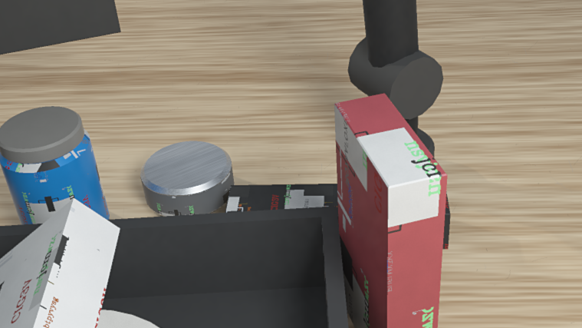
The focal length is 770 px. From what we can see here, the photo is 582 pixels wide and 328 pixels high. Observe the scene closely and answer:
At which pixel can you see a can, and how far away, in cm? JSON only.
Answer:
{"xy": [187, 179], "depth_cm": 69.9}

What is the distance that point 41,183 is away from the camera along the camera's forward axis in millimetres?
633

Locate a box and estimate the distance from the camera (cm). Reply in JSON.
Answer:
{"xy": [389, 227], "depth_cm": 44.5}

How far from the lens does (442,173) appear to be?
43.5 centimetres

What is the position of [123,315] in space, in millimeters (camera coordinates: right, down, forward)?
(-126, 113, 581)

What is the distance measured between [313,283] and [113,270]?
0.518 ft

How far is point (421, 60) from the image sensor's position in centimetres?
64.8

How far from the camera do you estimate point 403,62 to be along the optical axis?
0.646 metres

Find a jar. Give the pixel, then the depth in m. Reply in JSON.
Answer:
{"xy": [49, 164], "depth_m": 0.628}

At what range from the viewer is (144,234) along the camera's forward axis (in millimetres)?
587

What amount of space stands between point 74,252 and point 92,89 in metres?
0.481

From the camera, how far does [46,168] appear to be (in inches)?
24.69

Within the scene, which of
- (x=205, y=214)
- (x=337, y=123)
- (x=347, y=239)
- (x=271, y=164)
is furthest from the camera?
(x=271, y=164)

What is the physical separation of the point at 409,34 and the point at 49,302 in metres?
0.362

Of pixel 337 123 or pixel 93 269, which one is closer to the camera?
pixel 93 269

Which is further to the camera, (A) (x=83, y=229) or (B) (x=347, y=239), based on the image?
(B) (x=347, y=239)

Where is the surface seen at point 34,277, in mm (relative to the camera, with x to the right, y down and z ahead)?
(-153, 68, 463)

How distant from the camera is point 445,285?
2.024ft

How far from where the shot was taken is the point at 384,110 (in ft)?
1.622

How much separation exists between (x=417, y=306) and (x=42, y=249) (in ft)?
0.784
